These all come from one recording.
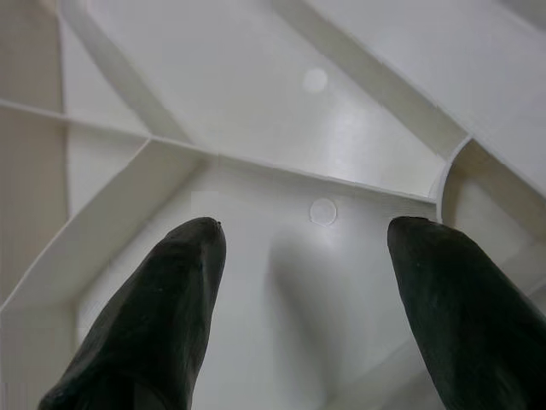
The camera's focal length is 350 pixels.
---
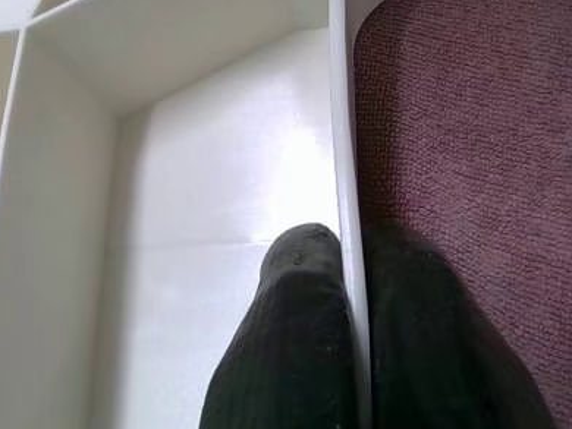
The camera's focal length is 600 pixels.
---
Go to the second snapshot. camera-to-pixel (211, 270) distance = 13.4 cm.
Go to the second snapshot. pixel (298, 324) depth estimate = 6.6 cm.
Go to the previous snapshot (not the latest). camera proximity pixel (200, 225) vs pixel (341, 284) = Pixel (200, 225).
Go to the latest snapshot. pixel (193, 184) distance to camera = 14.4 cm.
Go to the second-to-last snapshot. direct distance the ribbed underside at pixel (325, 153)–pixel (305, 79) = 3.4 cm.
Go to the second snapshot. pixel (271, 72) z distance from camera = 14.6 cm.
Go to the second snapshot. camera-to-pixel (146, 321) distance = 13.4 cm.
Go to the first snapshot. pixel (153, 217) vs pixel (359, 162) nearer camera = Pixel (359, 162).
